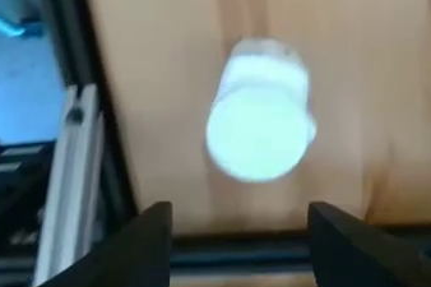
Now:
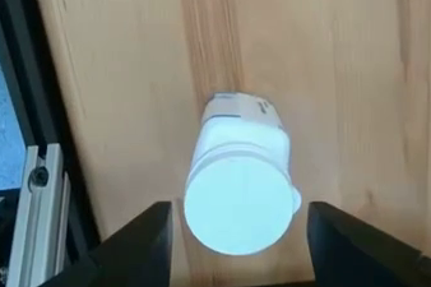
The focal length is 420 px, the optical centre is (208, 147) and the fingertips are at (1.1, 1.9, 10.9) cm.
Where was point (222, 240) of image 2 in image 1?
[244, 165]
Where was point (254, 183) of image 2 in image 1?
[272, 112]
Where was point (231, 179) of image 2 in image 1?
[252, 110]
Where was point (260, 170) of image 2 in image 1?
[277, 100]
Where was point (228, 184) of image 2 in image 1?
[248, 112]
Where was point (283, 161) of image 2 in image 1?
[302, 99]
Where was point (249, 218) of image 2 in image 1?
[266, 145]
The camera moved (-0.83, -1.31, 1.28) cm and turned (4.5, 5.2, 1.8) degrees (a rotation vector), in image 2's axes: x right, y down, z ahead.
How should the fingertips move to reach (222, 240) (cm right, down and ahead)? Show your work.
In image 1: (244, 165)
Lens distortion: small
Without the rotation = (244, 165) rotated by (-4.5, -5.2, -1.8) degrees = (207, 198)
Shift in y = 198 − 240 = -42 px
Pixels from centre = 198 − 147 = 51 px
Depth = (focal length × move down − pixels from centre × move ahead) ÷ shift = (420 × (-1.31) − 51 × 1.28) ÷ (-42) = (-550.2 − 65.28) ÷ (-42) = -615.48 ÷ (-42) = 14.7 cm
Right of the camera = (x − centre x) × depth ÷ focal length = (222 − 208) × 14.7 ÷ 420 = 0.5 cm
Down from the camera = (y − centre y) × depth ÷ focal length = (240 − 147) × 14.7 ÷ 420 = 3.3 cm
Offset = (right, down, depth) − fingertips = (0.5, 3.3, 14.7) − (1.1, 1.9, 10.9) = (-0.6, 1.4, 3.8) cm
Would the fingertips close on that exact spot? no
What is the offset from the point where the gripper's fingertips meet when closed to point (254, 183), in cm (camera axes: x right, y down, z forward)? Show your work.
In image 1: (272, 112)
Lens distortion: small
Without the rotation = (272, 112) rotated by (-4.5, -5.2, -1.8) degrees = (233, 144)
Shift in y = 144 − 183 = -39 px
Pixels from centre = 144 − 147 = -3 px
Depth = (focal length × move down − pixels from centre × move ahead) ÷ shift = (420 × (-1.31) − (-3) × 1.28) ÷ (-39) = (-550.2 − (-3.84)) ÷ (-39) = -546.36 ÷ (-39) = 14.0 cm
Right of the camera = (x − centre x) × depth ÷ focal length = (254 − 208) × 14.0 ÷ 420 = 1.5 cm
Down from the camera = (y − centre y) × depth ÷ focal length = (183 − 147) × 14.0 ÷ 420 = 1.2 cm
Offset = (right, down, depth) − fingertips = (1.5, 1.2, 14.0) − (1.1, 1.9, 10.9) = (0.4, -0.7, 3.1) cm
Would the fingertips close on that exact spot? no
